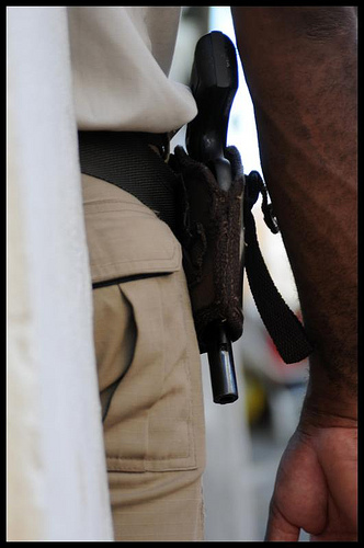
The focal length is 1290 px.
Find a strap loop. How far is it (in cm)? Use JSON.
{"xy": [264, 283], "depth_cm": 87.3}
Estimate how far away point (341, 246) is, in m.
0.83
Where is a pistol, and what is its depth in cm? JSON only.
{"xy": [212, 152], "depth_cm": 85.8}
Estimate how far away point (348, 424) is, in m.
0.83
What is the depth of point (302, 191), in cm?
84.3
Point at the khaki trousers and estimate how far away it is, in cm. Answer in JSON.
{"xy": [145, 369], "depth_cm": 74.8}
